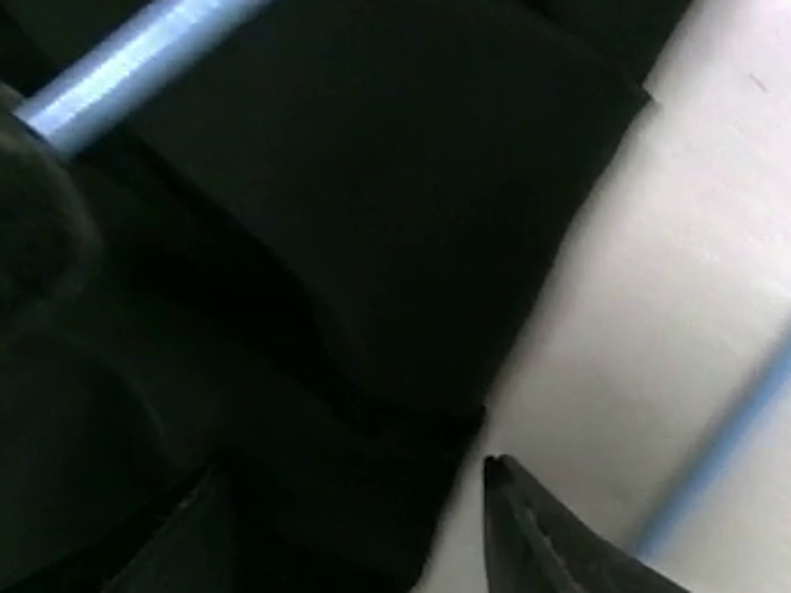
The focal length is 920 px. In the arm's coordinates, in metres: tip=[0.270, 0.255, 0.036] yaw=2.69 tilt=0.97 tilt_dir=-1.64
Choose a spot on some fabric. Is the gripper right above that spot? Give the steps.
Fabric: at (337, 211)
Where the gripper would land: (360, 479)
Offset right in the image ≈ 0.007 m, ignoring height (the point only appears left of the landing spot because of the viewpoint)
Offset up in the image ≈ 0.040 m
Image right, in the arm's axes = (cos(yaw), sin(yaw)) = (cos(2.69), sin(2.69)) = (-0.900, 0.436)
Image up, in the arm's axes = (-sin(yaw), cos(yaw)) = (-0.436, -0.900)
Move = offset right * image right + offset up * image up = 0.007 * (-0.900, 0.436) + 0.040 * (-0.436, -0.900) = (-0.024, -0.033) m
Target = tip + move = (0.270, 0.255) + (-0.024, -0.033) = (0.246, 0.222) m
Distance to move = sqrt((-0.024)^2 + (-0.033)^2) = 0.041 m
Lined up (within 0.02 m)? 0.041 >= 0.02, so no
